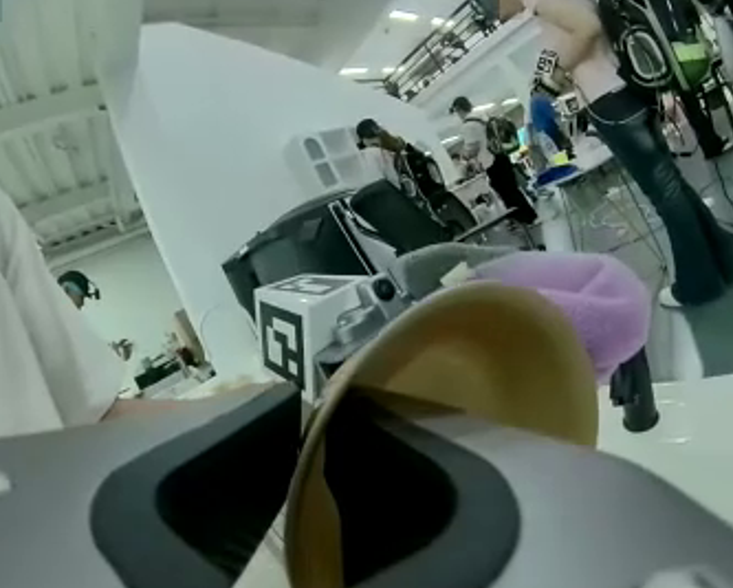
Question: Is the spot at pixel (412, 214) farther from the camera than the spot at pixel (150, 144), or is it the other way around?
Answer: the spot at pixel (150, 144)

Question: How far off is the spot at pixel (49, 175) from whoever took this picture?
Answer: about 2.23 metres

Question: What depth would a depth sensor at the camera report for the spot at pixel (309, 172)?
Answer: about 2.93 metres

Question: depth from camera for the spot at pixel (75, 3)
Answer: about 0.90 metres

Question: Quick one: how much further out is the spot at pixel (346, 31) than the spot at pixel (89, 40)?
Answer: about 4.75 metres

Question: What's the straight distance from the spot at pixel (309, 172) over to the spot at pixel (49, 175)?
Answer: about 2.65 metres

